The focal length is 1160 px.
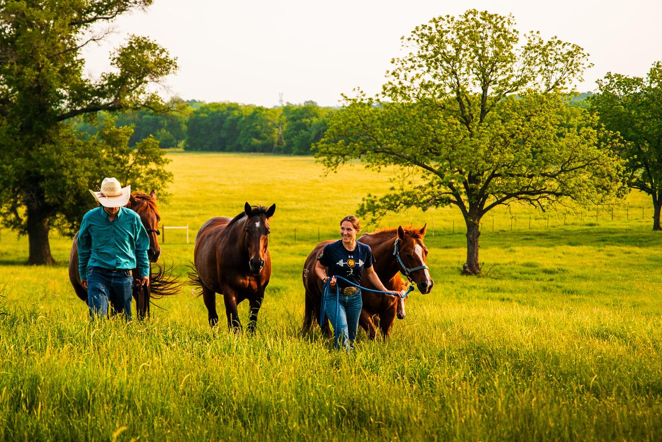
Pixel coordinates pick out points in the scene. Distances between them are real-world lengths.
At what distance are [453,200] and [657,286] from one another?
390 inches

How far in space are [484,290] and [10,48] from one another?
22691 millimetres

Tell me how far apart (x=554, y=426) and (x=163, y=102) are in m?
47.9

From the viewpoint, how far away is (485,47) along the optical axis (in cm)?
5073

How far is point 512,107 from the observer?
168 feet

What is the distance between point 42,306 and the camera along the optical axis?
20.2 metres

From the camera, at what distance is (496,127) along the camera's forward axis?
48.2 metres

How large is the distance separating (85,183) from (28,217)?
6.87 metres

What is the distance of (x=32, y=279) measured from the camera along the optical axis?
4368 cm

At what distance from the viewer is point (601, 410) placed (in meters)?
9.89

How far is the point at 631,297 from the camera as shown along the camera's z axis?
43955 mm

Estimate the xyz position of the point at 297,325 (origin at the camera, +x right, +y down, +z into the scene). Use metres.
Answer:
(-0.60, 1.89, 21.01)

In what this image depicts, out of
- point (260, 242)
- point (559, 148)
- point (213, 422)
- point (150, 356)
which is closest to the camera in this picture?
point (213, 422)

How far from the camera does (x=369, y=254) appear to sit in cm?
1544

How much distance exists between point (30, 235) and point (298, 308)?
32.7 m

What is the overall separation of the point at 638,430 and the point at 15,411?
4.98m

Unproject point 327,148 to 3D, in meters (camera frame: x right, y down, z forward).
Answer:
(-0.16, -3.33, 53.63)

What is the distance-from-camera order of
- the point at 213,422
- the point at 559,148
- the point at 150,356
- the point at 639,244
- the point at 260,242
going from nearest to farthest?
the point at 213,422
the point at 150,356
the point at 260,242
the point at 559,148
the point at 639,244

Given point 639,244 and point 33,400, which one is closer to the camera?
point 33,400

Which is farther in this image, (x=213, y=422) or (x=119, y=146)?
(x=119, y=146)

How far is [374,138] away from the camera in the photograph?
53322mm

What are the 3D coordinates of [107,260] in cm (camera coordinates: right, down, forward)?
(-294, 52, 1522)

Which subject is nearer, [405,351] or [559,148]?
[405,351]
